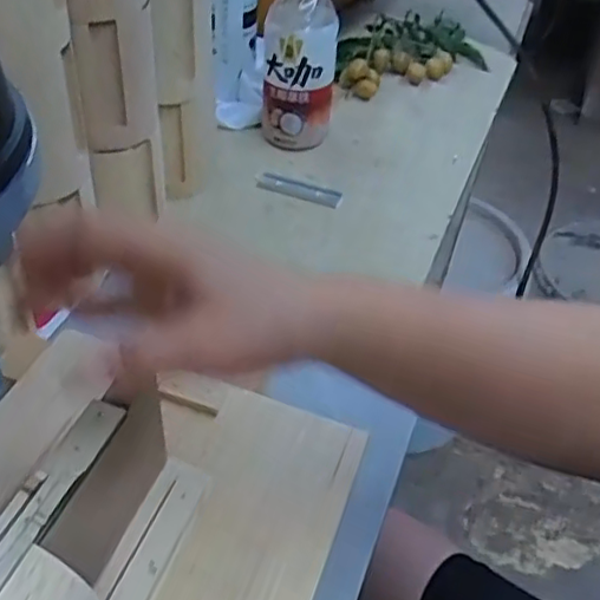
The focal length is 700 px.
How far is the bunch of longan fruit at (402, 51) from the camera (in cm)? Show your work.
Endpoints: (336, 82), (476, 48)
True span ≈ 17.0 cm
Span in the image = √((476 − 336)² + (82 − 48)²) = 144 px
Distance = focal length × true span ÷ span in the image = 700 × 17.0 ÷ 144 = 82.6 cm
